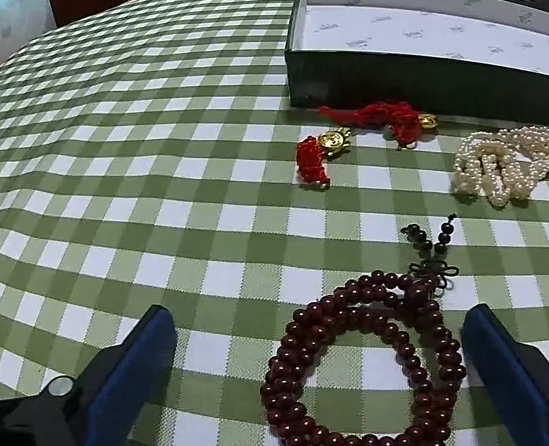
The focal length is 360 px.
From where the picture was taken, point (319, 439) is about 8.6 centimeters away.
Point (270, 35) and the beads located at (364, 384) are 27.1 centimeters apart.
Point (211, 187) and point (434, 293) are 10.5 centimeters apart.
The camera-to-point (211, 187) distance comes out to 16.3 centimeters.
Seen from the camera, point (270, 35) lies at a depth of 27.4 centimeters.
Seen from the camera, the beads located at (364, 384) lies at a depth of 10.2 centimeters.
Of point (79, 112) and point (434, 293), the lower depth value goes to point (434, 293).
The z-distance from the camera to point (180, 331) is 12.0 centimeters.
